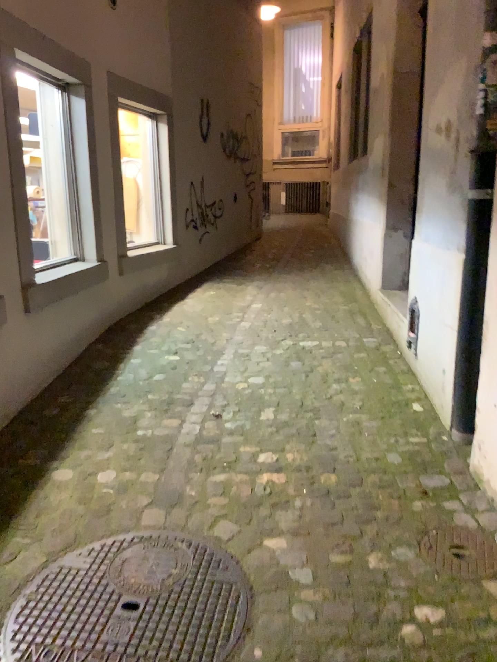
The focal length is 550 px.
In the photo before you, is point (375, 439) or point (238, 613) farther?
point (375, 439)

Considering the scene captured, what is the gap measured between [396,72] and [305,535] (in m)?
3.53

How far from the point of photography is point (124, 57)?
4.06m

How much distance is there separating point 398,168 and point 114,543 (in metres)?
3.47

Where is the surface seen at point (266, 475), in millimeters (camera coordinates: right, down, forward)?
(78, 619, 2244)

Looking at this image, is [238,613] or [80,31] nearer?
[238,613]

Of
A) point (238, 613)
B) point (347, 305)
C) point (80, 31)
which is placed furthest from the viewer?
point (347, 305)

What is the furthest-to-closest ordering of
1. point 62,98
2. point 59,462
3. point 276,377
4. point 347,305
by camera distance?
point 347,305, point 62,98, point 276,377, point 59,462

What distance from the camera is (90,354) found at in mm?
3596

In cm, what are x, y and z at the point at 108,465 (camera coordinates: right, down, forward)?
(-59, 60, 234)

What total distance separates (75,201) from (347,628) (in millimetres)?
3297

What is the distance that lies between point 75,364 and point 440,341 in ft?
7.05

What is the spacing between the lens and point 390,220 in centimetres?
438

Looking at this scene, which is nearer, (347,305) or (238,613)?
(238,613)

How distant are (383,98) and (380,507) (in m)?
3.35

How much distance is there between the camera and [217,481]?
222cm

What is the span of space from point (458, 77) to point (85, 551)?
7.96ft

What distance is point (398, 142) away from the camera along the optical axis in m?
4.23

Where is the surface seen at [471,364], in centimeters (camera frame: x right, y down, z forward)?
(95, 17, 234)

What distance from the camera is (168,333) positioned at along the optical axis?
3965 millimetres

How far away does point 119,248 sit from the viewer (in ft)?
13.6

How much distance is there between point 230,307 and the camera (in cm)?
456

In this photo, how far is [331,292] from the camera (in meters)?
4.97
